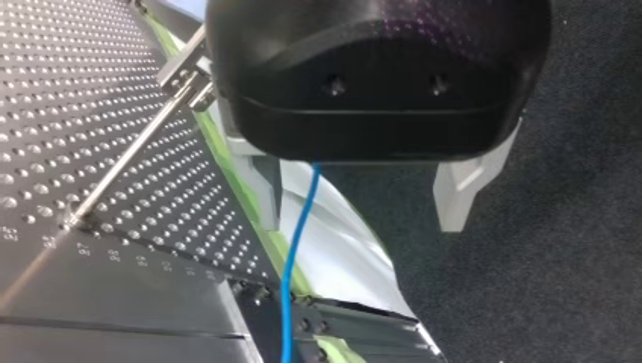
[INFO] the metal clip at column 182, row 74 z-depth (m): 0.249
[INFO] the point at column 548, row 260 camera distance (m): 0.631
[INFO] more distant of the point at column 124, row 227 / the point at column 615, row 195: point at column 615, row 195
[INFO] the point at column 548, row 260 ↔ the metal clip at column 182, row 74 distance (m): 0.562
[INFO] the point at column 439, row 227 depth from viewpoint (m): 0.774
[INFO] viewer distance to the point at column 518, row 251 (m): 0.656
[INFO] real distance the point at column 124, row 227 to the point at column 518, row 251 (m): 0.536
